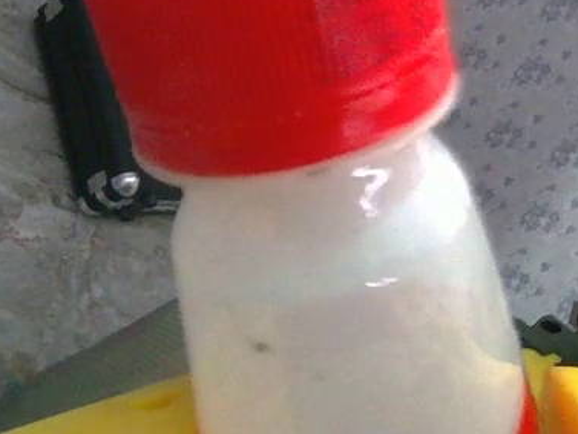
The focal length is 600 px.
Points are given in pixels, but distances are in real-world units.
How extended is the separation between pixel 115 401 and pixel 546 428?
2.43 inches

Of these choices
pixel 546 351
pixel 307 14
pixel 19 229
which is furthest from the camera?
pixel 19 229

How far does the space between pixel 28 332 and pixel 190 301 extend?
44.5 centimetres

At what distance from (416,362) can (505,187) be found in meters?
0.725

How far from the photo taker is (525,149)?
2.369 feet

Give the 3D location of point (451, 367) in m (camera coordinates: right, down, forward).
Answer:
(0.017, 0.016, 0.063)

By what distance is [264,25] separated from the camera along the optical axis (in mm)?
50

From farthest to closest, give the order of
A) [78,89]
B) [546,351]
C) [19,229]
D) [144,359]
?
[78,89] → [19,229] → [144,359] → [546,351]

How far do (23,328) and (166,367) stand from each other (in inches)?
8.12

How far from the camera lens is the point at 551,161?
2.313 feet

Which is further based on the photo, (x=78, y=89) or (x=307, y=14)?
(x=78, y=89)

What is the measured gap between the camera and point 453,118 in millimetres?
772

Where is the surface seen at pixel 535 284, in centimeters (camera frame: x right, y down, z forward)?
(30.3, 8.4, 71.4)

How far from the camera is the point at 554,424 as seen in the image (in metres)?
0.083

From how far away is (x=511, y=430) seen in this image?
70mm

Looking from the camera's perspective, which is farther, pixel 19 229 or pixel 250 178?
pixel 19 229

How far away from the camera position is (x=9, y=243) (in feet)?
1.585

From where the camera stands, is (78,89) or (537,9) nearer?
(78,89)

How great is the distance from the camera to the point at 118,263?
559 mm

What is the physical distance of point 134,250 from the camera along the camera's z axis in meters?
0.579

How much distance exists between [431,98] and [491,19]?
771 mm

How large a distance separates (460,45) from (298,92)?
0.779m

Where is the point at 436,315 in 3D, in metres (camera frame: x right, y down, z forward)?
(0.015, 0.010, 0.061)
